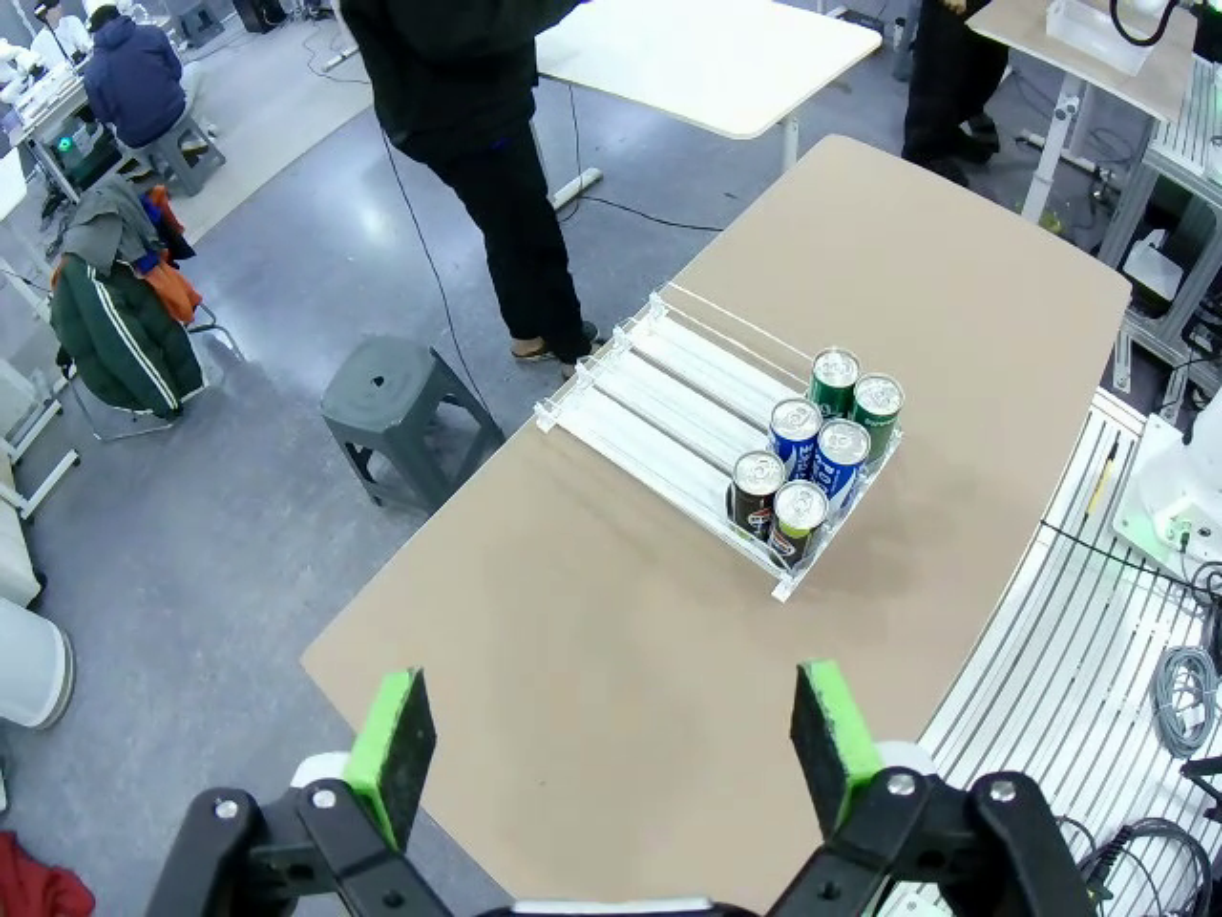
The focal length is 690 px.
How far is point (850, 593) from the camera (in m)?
0.71
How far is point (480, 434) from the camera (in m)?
1.87
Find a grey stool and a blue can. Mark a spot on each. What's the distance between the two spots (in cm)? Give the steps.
Grey stool: pixel (388, 390), depth: about 154.3 cm
Blue can: pixel (795, 425), depth: about 65.7 cm
Gap in the image plane: about 71.7 cm
Depth gap = 154.3 - 65.7 = 88.6 cm
Distance = sqrt(gap in the image plane^2 + depth gap^2) = sqrt(71.7^2 + 88.6^2) = 114.0 cm
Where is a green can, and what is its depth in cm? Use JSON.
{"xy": [875, 392], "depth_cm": 66.1}
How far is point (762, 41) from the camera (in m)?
1.30
